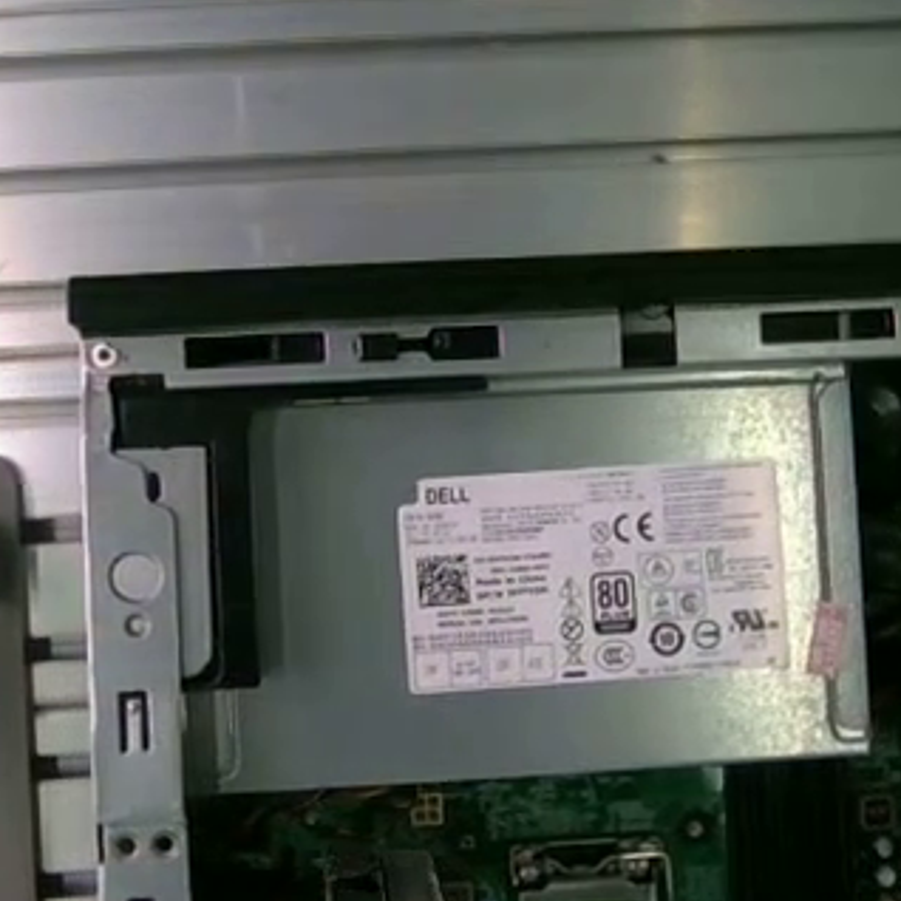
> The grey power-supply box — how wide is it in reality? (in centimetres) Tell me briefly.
7.6 centimetres or so.
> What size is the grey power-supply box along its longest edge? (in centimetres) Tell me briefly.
Best guess, 12.0 centimetres.
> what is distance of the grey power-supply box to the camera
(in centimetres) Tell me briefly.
Roughly 22.4 centimetres.
